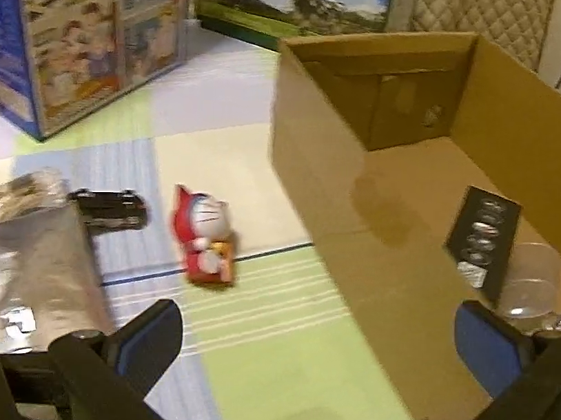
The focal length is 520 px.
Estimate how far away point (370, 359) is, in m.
0.34
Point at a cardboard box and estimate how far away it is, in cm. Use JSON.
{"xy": [386, 127], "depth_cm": 51.1}
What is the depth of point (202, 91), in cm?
57.8
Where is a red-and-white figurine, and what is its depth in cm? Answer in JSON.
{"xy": [202, 227], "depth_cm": 36.5}
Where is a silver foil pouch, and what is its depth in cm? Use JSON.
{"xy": [34, 246], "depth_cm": 30.7}
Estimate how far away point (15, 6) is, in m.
0.37
